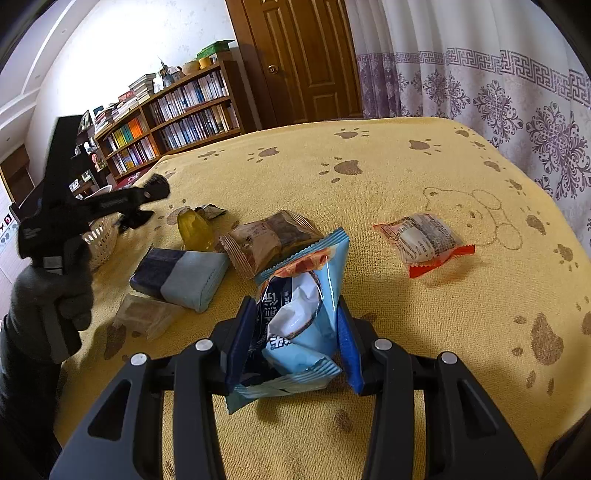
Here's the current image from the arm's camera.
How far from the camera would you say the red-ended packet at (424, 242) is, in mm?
136 mm
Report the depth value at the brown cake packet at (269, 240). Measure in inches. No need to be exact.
7 in
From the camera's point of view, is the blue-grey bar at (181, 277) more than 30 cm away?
no
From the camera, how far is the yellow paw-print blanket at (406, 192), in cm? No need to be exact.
22 cm
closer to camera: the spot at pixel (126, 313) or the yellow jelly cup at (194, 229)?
the spot at pixel (126, 313)
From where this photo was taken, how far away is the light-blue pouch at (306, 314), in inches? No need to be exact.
4 in
